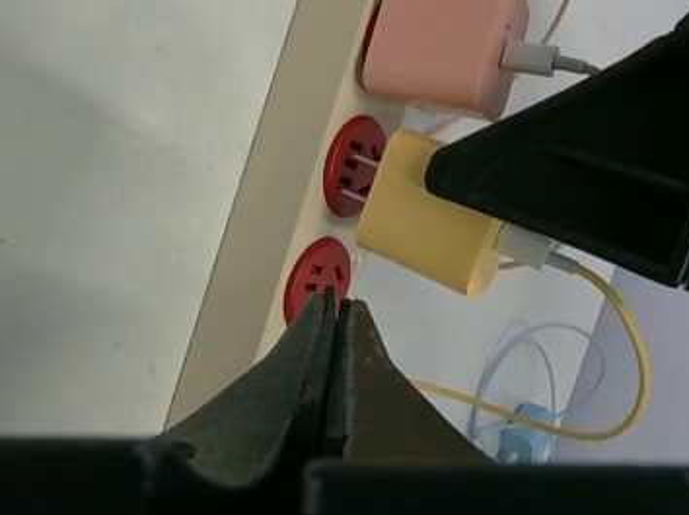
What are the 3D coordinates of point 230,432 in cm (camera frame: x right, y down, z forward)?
(-1.2, 1.9, 8.2)

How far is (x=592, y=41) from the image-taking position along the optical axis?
53.4 cm

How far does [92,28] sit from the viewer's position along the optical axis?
0.202 metres

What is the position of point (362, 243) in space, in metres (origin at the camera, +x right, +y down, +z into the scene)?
(0.006, -0.005, 0.251)

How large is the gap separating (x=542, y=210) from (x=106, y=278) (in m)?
0.129

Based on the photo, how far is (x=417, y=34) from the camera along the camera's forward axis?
24.1cm

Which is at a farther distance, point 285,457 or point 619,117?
point 619,117

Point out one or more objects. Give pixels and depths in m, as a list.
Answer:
- pink square charger (446, 43): 0.236 m
- yellow square plug (429, 238): 0.235 m

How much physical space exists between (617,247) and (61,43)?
0.510 feet

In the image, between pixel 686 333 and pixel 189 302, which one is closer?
pixel 189 302

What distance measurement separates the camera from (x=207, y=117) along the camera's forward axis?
0.804 ft

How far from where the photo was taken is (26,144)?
0.643ft

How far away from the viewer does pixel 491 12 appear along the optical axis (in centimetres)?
23.1

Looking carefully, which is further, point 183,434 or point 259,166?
point 259,166

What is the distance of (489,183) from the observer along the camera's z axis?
8.60 inches

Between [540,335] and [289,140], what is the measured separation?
413 millimetres

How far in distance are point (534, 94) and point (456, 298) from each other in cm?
13.7

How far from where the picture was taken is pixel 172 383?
266mm
